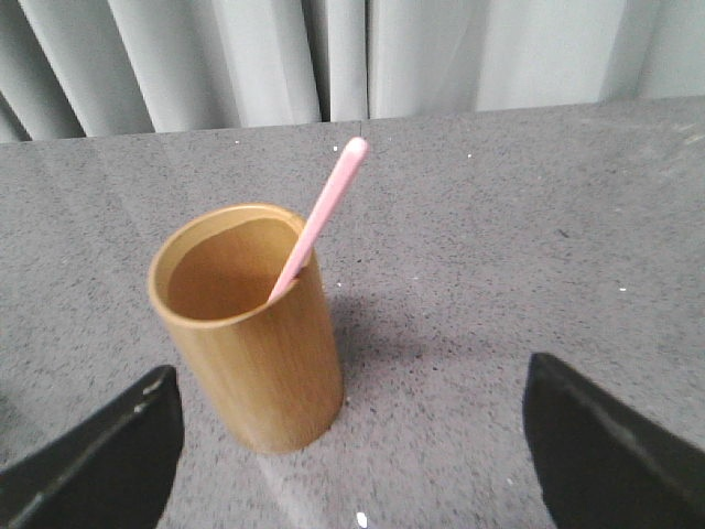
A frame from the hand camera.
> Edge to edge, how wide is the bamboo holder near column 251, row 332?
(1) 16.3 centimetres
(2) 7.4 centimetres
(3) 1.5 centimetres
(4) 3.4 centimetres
(2)
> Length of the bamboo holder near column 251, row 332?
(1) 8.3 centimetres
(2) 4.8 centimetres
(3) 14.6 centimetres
(3)
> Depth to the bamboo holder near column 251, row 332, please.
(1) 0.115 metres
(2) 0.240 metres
(2)
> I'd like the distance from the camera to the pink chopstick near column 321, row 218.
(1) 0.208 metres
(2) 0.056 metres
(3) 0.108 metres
(1)
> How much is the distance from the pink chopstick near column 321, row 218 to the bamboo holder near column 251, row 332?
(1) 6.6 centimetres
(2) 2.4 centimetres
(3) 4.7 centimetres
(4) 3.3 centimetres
(1)
